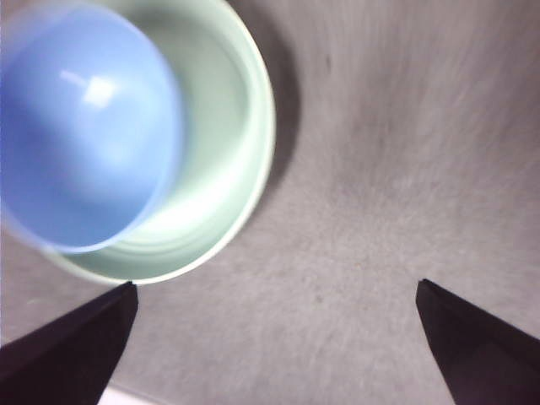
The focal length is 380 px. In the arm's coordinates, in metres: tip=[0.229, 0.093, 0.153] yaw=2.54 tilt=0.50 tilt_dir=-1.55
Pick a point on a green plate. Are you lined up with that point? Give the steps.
Green plate: at (229, 143)
Where the gripper would land: (336, 253)
Error right in the picture ≈ -0.074 m
Error up in the picture ≈ 0.072 m
Picture right, in the arm's axes = (cos(yaw), sin(yaw)) = (cos(2.54), sin(2.54)) = (-0.824, 0.566)
Picture up, in the arm's axes = (-sin(yaw), cos(yaw)) = (-0.566, -0.824)
Move = error right · picture right + error up · picture up = -0.074 · (-0.824, 0.566) + 0.072 · (-0.566, -0.824) = (0.020, -0.101) m
Goal = tip + move = (0.229, 0.093) + (0.020, -0.101) = (0.249, -0.008) m
Distance to move = √(0.020² + (-0.101)²) = 0.103 m
Lined up (within 0.02 m)? 0.103 ≥ 0.02, so no
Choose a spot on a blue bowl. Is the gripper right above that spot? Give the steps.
Blue bowl: at (80, 126)
Where the gripper would land: (336, 253)
Error right in the picture ≈ -0.180 m
Error up in the picture ≈ 0.085 m
Picture right, in the arm's axes = (cos(yaw), sin(yaw)) = (cos(2.54), sin(2.54)) = (-0.824, 0.566)
Picture up, in the arm's axes = (-sin(yaw), cos(yaw)) = (-0.566, -0.824)
Move = error right · picture right + error up · picture up = -0.180 · (-0.824, 0.566) + 0.085 · (-0.566, -0.824) = (0.100, -0.172) m
Goal = tip + move = (0.229, 0.093) + (0.100, -0.172) = (0.329, -0.079) m
Distance to move = √(0.100² + (-0.172)²) = 0.199 m
Lined up (within 0.02 m)? 0.199 ≥ 0.02, so no
